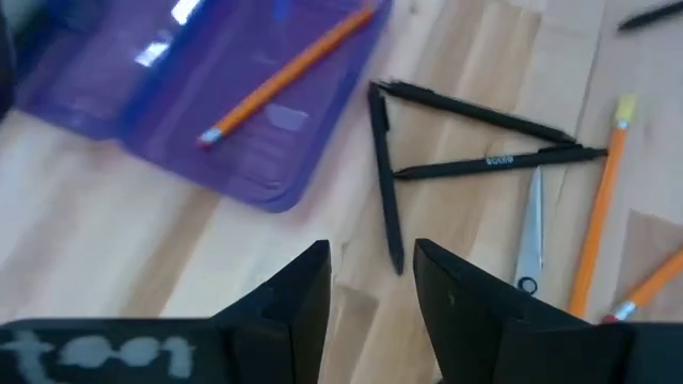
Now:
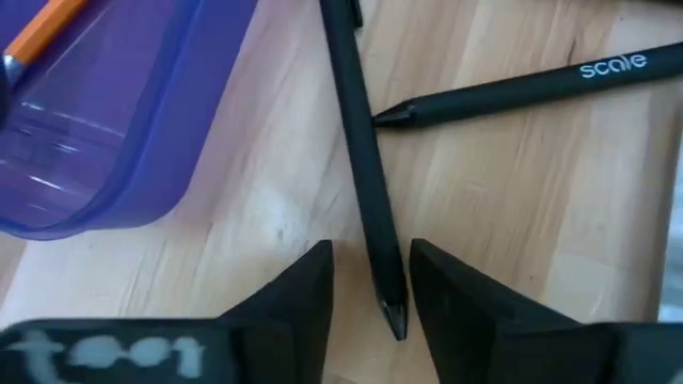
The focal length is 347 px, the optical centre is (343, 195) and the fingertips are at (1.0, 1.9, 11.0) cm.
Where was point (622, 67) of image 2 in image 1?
[503, 161]
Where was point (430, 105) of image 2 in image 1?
[420, 169]
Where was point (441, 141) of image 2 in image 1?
[424, 186]
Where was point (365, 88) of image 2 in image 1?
[389, 159]
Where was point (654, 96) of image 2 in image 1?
[522, 175]
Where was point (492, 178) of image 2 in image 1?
[447, 206]
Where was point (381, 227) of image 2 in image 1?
[393, 223]
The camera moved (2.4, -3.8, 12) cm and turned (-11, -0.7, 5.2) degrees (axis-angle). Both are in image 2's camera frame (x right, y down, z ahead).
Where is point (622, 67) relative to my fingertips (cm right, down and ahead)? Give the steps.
Same point in image 1: (503, 161)
Lens distortion: small
Without the rotation = (503, 161) rotated by (11, 0.7, -5.2) degrees = (508, 76)
Parallax in x = 508 - 622 = -114 px
Pixels from centre = 508 - 343 = 165 px
Depth = (focal length * move right - pixels from centre * move ahead) / parallax = (347 * 2.4 - 165 * 12) / (-114) = (832.8 - 1980) / (-114) = -1147.2 / (-114) = 10.1 cm
Right of the camera = (x - centre x) * depth / focal length = (622 - 343) * 10.1 / 347 = 8.1 cm
Down from the camera = (y - centre y) * depth / focal length = (67 - 195) * 10.1 / 347 = -3.7 cm
From the fingertips = (right, down, depth) - fingertips = (8.1, -3.7, 10.1) - (1.0, 1.9, 11.0) = (7.1, -5.6, -0.9) cm
Is that point where the fingertips would close? no
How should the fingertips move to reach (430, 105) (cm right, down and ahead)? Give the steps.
Same point in image 1: (420, 169)
Lens distortion: small, but the point shifts too little to triangulate reliably
Depth: about 10.9 cm
Right of the camera = (x - centre x) * depth / focal length = (430 - 343) * 10.9 / 347 = 2.7 cm
Down from the camera = (y - centre y) * depth / focal length = (105 - 195) * 10.9 / 347 = -2.8 cm
From the fingertips = (right, down, depth) - fingertips = (2.7, -2.8, 10.9) - (1.0, 1.9, 11.0) = (1.7, -4.7, -0.1) cm
Is that point where the fingertips would close? no
